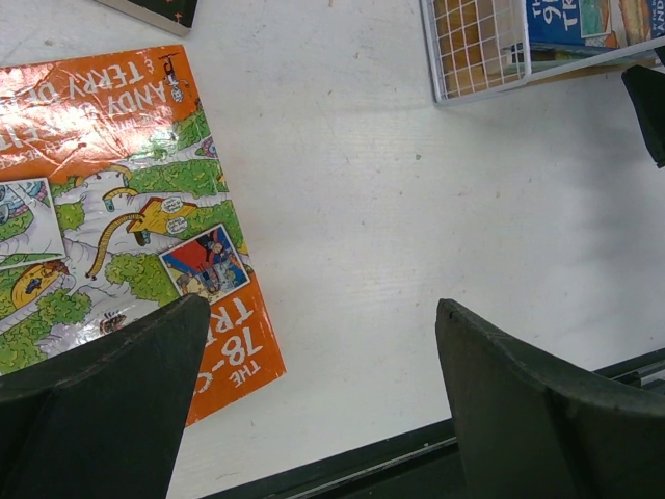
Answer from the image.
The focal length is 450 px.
If the dark book at 167,20 tows the orange book at 60,166 behind it, which way is the pair heading in the image, right or left?
Right

Moving from the orange book at 60,166 to the dark book at 167,20, does the horizontal pixel coordinate increase?
Yes

